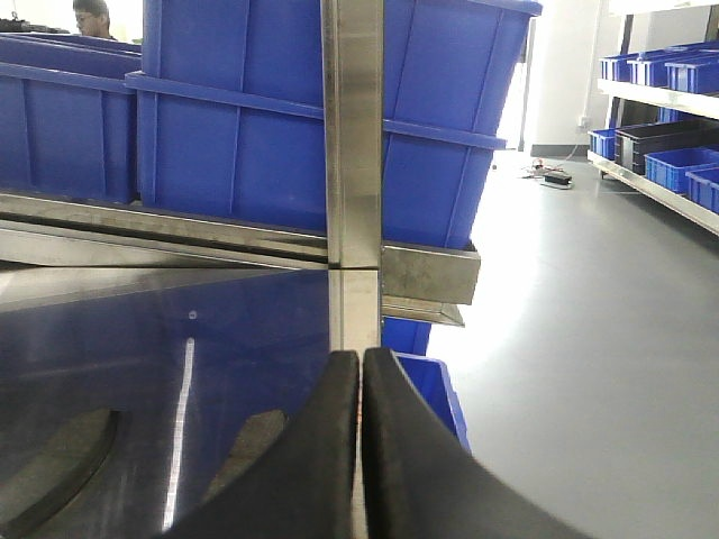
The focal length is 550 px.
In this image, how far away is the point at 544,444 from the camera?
5.561 feet

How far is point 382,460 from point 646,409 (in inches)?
81.45

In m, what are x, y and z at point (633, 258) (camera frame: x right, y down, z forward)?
(1.475, 0.036, 3.017)

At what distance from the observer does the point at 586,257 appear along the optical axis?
3.04 metres

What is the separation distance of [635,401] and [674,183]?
6.613ft

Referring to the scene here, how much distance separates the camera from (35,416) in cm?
39.1

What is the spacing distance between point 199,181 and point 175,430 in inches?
16.22

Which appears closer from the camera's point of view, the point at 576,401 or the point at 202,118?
the point at 202,118

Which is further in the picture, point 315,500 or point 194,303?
point 194,303

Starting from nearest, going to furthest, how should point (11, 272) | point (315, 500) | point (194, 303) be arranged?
point (315, 500) < point (194, 303) < point (11, 272)

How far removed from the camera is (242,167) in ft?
2.34

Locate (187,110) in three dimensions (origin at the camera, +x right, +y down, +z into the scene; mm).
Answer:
(-212, -174, 685)

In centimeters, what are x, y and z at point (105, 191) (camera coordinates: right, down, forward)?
(-35.1, -8.4, 76.9)

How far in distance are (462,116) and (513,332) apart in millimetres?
1780

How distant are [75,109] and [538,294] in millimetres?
2303

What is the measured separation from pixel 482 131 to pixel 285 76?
9.90 inches

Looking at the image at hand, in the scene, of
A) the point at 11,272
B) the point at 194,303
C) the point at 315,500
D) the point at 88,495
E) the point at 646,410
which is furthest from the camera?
the point at 646,410

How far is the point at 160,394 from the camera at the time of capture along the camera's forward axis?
0.42 m

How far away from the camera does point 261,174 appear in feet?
2.35

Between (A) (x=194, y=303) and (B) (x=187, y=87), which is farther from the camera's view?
(B) (x=187, y=87)

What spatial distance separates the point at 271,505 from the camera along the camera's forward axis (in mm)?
66

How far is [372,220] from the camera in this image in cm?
63.5

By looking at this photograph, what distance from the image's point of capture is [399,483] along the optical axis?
0.231 feet
